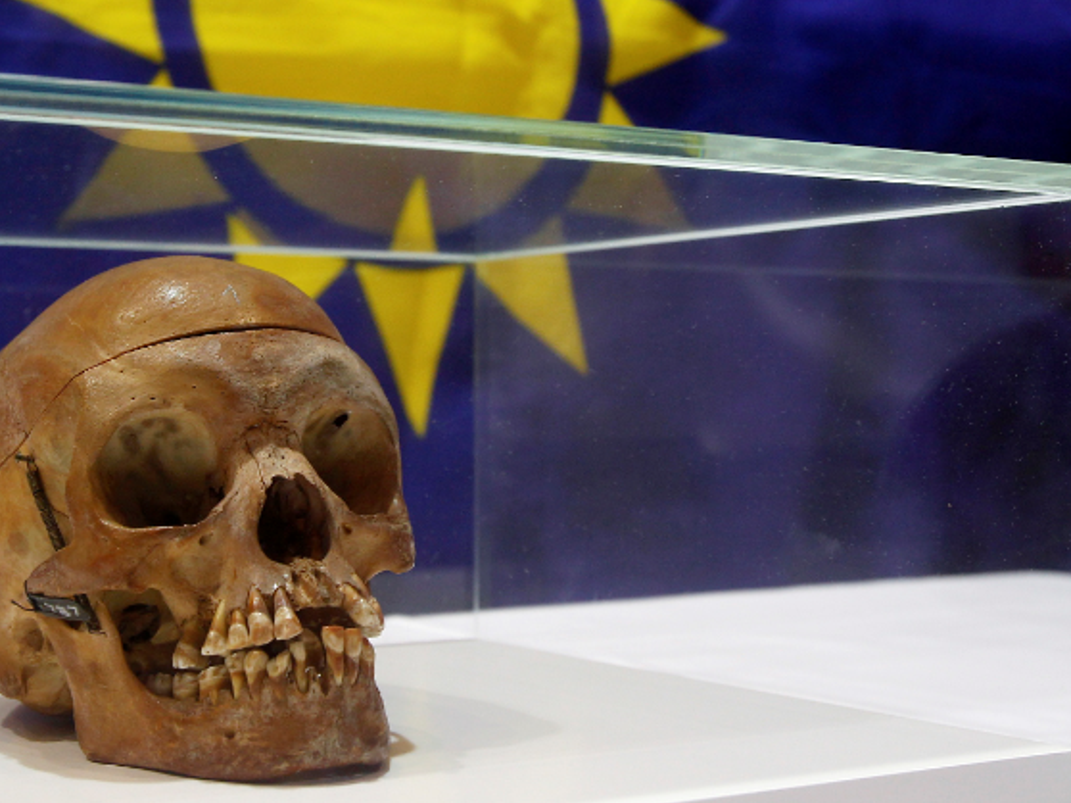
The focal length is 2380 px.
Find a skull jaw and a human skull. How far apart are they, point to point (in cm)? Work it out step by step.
Skull jaw: at (215, 727), depth ≈ 81.0 cm
Human skull: at (177, 523), depth ≈ 87.3 cm
Offset in the image plane ≈ 6.6 cm
Depth offset = 87.3 − 81.0 = 6.3 cm
Total distance = √(offset in the image plane² + depth offset²) = √(6.6² + 6.3²) = 9.1 cm
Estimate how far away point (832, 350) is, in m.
1.071
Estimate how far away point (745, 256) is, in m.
1.088
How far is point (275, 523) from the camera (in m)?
0.860
